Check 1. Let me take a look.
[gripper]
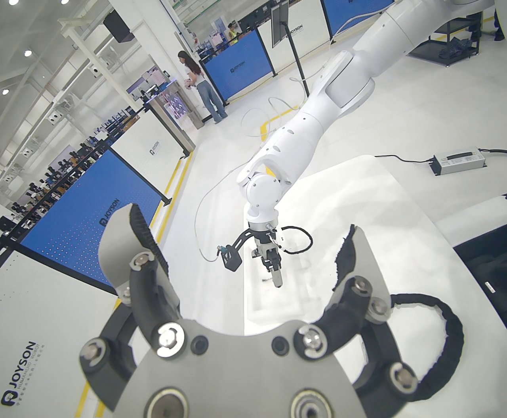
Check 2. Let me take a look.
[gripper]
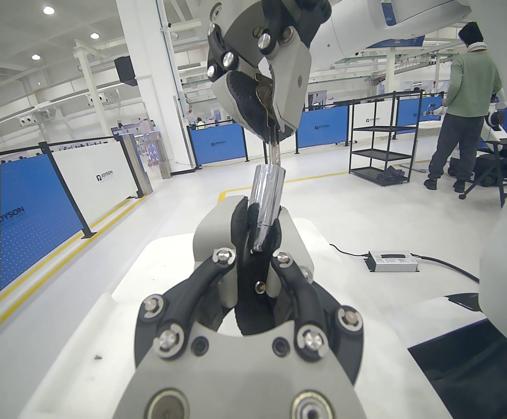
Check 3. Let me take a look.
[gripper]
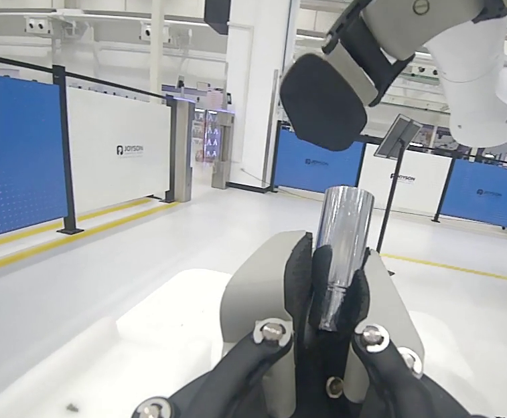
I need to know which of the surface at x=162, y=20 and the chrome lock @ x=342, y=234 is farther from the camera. the surface at x=162, y=20
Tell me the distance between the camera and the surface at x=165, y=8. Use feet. 19.5 feet
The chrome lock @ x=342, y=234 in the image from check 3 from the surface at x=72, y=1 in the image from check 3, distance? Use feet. 23.5 feet
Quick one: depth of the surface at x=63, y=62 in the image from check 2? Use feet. 13.9 feet
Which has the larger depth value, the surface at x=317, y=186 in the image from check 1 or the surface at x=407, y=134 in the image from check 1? the surface at x=407, y=134 in the image from check 1
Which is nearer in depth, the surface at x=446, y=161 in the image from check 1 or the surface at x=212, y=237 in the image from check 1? the surface at x=446, y=161 in the image from check 1
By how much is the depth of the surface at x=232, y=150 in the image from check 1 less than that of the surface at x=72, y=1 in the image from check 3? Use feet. 9.0 feet
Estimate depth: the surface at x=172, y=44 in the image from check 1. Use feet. 12.3 feet
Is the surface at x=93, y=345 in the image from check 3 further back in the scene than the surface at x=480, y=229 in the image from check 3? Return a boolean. false
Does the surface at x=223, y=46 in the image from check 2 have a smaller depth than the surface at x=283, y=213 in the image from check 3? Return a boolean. true
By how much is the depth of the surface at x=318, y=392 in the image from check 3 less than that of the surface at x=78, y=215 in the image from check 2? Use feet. 7.1 feet
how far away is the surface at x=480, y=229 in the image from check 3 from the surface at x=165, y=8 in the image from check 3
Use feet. 20.6 feet
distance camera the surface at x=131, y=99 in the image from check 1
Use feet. 15.1 feet
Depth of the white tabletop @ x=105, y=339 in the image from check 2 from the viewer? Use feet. 1.1 feet
